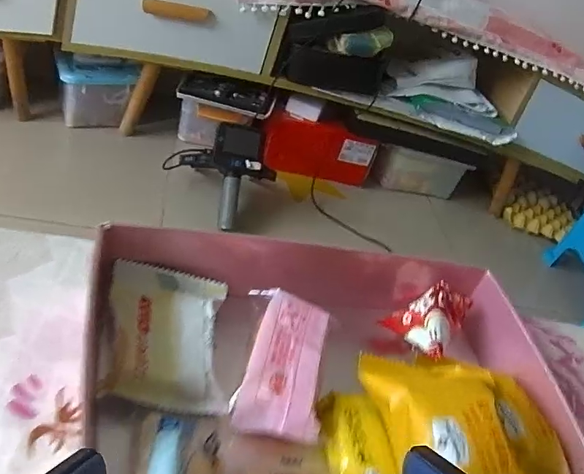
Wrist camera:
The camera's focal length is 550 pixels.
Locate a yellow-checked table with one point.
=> Not in the image.
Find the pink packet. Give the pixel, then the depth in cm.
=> 283,377, 24.1 centimeters
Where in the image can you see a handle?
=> 235,169
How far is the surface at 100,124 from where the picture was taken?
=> About 106.1 centimeters.
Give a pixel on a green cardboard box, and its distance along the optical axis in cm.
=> Not visible.
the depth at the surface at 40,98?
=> About 104.4 centimeters.
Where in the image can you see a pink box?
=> 294,253
